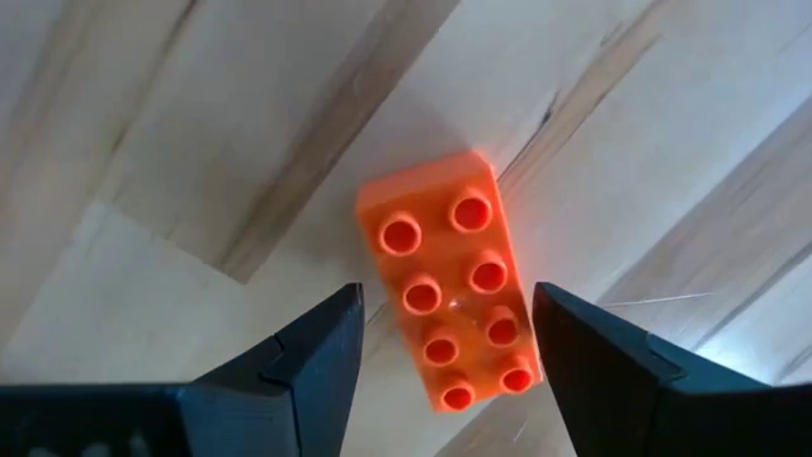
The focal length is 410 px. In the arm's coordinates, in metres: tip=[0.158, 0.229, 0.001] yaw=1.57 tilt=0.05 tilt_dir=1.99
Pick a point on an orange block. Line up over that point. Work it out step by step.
Orange block: pixel (452, 298)
Going straight down, the gripper lands at: (454, 299)
Gap right in the picture ≈ -0.002 m
Gap up in the picture ≈ 0.004 m
Picture right, in the arm's axes = (cos(yaw), sin(yaw)) = (cos(1.57), sin(1.57)) = (0.001, 1.000)
Picture up, in the arm's axes = (-sin(yaw), cos(yaw)) = (-1.000, 0.001)
Move = gap right × picture right + gap up × picture up = -0.002 × (0.001, 1.000) + 0.004 × (-1.000, 0.001) = (-0.004, -0.002) m
Target = tip + move = (0.158, 0.229) + (-0.004, -0.002) = (0.154, 0.227) m
Distance to move = √((-0.004)² + (-0.002)²) = 0.004 m
Already lined up (within 0.02 m)? 0.004 < 0.02, so yes
